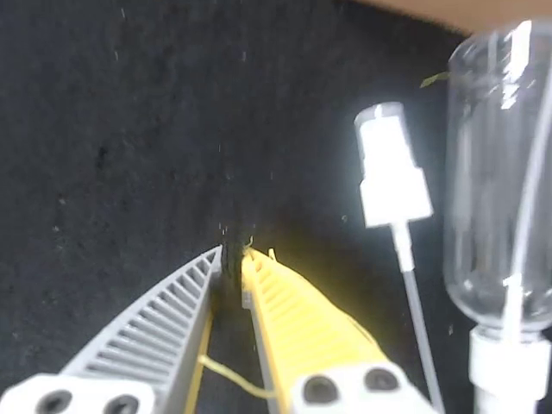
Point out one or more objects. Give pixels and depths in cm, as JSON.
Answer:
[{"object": "capped bottle", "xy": [496, 172], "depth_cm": 12.8}]

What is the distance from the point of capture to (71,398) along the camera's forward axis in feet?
0.228

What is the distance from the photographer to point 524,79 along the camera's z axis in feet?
0.404

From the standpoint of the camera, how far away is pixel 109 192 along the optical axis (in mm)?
149

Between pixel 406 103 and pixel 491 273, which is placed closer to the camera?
pixel 491 273

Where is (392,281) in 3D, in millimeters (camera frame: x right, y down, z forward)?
(48, 30, 150)

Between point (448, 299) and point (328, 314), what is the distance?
0.252 feet

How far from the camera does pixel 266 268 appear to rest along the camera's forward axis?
11.7cm

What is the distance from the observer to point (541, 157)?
0.122 meters

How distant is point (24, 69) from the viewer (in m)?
0.154

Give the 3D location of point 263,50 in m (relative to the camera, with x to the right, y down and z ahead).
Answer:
(-0.001, -0.061, 0.158)

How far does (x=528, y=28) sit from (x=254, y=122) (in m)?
0.095

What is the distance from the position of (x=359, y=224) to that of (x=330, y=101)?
5.0 centimetres

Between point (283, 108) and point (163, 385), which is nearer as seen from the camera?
point (163, 385)

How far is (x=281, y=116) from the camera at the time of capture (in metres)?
0.155

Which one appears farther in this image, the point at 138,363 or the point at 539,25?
the point at 539,25

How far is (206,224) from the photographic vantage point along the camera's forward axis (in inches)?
5.85

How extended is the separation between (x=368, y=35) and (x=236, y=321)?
0.407ft
